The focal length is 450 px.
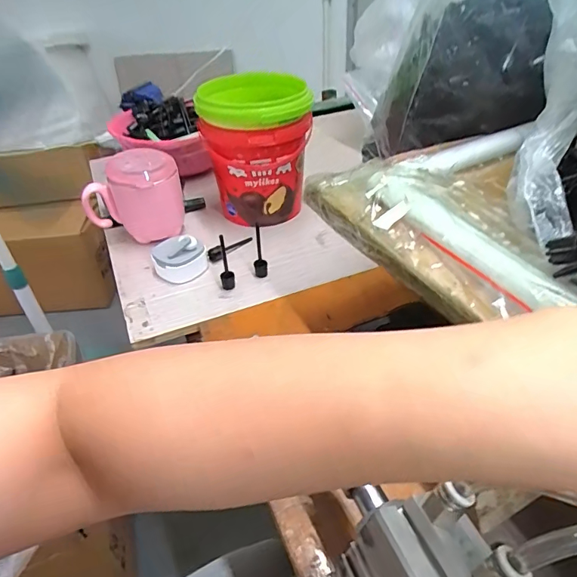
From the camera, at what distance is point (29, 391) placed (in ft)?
0.62

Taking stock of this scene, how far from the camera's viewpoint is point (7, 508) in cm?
17.3

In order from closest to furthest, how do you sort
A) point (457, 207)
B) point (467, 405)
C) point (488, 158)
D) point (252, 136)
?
point (467, 405) < point (457, 207) < point (488, 158) < point (252, 136)

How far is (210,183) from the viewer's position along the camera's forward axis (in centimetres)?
67.2

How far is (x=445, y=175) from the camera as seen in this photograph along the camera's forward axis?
0.33 meters

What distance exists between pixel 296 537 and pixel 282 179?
383 mm

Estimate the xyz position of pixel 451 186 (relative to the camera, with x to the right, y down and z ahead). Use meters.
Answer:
(0.116, -0.073, 0.321)

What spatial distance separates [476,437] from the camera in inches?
4.60

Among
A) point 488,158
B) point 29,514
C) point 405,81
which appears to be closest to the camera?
point 29,514

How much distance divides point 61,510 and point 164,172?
39.4 cm

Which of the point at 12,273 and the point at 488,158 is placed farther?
the point at 12,273

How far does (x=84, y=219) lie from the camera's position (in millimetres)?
1293

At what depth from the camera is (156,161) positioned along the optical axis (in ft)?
1.68

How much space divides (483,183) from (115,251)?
41.4 centimetres

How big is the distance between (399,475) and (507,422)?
3.8 centimetres

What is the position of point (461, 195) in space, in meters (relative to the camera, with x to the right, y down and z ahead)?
(0.119, -0.064, 0.310)

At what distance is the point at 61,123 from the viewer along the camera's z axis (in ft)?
4.65

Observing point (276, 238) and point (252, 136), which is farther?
point (276, 238)

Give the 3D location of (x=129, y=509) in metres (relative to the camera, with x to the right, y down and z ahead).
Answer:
(-0.068, 0.094, 0.191)

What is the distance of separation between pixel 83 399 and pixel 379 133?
1.419 ft

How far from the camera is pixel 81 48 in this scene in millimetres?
1375

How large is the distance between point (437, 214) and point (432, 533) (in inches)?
6.99

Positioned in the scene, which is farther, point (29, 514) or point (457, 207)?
point (457, 207)
